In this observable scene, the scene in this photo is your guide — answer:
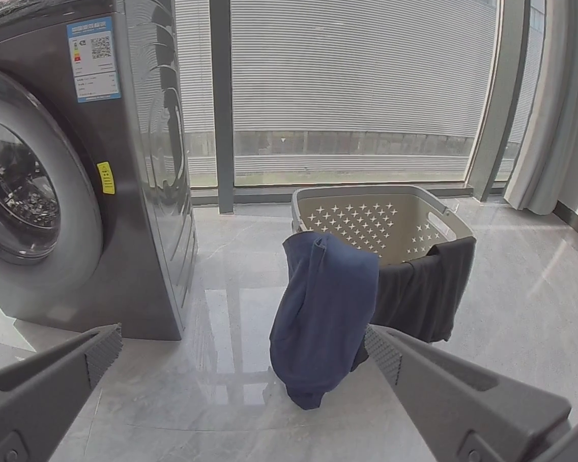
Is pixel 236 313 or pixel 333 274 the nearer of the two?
pixel 333 274

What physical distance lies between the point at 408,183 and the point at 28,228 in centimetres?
167.8

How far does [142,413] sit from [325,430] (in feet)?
1.307

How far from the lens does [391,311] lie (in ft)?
1.658

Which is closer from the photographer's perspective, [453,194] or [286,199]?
[286,199]

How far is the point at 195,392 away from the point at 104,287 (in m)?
0.320

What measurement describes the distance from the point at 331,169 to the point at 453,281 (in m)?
0.925

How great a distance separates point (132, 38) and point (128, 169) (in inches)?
7.63

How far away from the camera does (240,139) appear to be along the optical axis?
1.137m

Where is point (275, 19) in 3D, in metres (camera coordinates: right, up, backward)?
(-0.022, 0.838, -0.862)

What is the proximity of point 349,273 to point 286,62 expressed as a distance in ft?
3.111

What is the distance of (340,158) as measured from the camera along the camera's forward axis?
1.306m

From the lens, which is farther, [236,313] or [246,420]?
[236,313]

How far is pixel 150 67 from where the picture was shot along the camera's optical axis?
0.358 metres

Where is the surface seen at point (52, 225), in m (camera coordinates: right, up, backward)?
(-0.500, -0.003, -0.430)

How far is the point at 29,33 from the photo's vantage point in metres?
0.183

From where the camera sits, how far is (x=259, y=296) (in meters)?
0.812

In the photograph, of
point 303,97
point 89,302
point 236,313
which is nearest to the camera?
point 89,302

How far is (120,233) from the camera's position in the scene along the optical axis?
40.5cm

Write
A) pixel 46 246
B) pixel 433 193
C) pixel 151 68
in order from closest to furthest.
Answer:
pixel 151 68 < pixel 46 246 < pixel 433 193

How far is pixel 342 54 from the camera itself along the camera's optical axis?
100.2cm

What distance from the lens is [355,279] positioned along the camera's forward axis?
430mm

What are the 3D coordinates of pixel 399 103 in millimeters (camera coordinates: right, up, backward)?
(563, 604, -1193)
